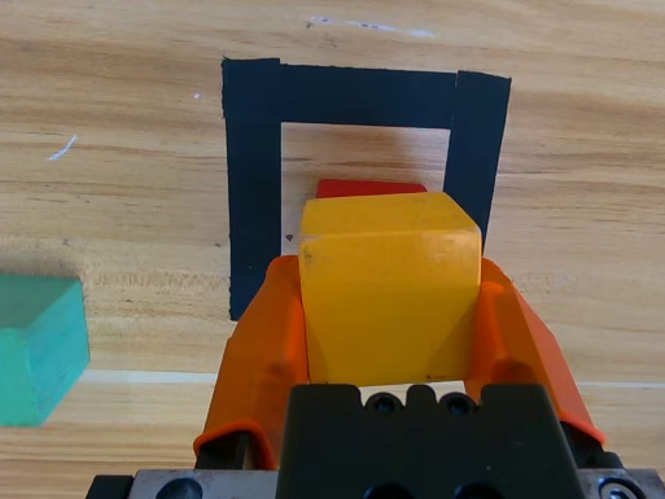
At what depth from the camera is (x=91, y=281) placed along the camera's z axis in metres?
0.209

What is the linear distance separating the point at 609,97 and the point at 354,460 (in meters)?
0.172

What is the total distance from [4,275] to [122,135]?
7.7cm

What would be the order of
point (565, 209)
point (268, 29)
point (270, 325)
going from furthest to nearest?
point (565, 209) → point (268, 29) → point (270, 325)

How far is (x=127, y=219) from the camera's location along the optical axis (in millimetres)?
199

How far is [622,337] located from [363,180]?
13.6 cm

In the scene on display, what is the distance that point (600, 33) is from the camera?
172mm

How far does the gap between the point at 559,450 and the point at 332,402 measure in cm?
3.4

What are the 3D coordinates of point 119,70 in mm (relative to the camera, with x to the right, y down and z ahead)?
(-74, -62, 179)

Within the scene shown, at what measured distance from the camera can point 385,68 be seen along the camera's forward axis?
178 millimetres

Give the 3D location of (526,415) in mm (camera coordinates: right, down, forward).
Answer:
(29, 25, 75)

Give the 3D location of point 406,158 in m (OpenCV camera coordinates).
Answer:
(0.028, -0.034, 0.189)

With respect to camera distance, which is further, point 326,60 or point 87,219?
point 87,219

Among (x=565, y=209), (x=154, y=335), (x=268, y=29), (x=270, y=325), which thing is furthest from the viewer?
(x=154, y=335)

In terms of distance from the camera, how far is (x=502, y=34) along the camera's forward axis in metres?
0.173

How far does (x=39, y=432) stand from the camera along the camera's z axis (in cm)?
23.7

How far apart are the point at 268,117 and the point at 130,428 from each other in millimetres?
155

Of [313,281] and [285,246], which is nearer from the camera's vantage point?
[313,281]

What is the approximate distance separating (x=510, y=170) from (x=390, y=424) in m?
0.143

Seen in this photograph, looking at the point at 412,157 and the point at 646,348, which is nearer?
the point at 412,157

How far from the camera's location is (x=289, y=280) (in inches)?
4.96

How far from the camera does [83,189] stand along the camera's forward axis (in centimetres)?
19.5

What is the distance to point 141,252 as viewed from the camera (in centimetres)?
20.4
